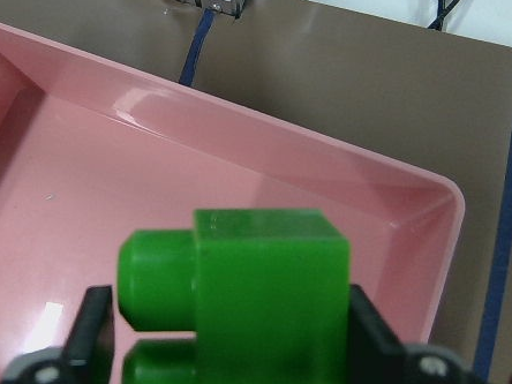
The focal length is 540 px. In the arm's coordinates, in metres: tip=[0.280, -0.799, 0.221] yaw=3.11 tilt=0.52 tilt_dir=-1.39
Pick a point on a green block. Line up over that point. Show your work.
Green block: at (255, 279)
Where the gripper would land: (221, 310)
Error right in the image ~ 0.011 m
Error up in the image ~ 0.006 m
Image right, in the arm's axes = (cos(yaw), sin(yaw)) = (cos(3.11), sin(3.11)) = (-1.000, 0.032)
Image up, in the arm's axes = (-sin(yaw), cos(yaw)) = (-0.032, -1.000)
Move = error right * image right + error up * image up = 0.011 * (-1.000, 0.032) + 0.006 * (-0.032, -1.000) = (-0.011, -0.006) m
Goal = tip + move = (0.280, -0.799) + (-0.011, -0.006) = (0.269, -0.805) m
Length of the move = sqrt((-0.011)**2 + (-0.006)**2) = 0.013 m
Lined up before moving (within 0.02 m)? 0.013 < 0.02, so yes
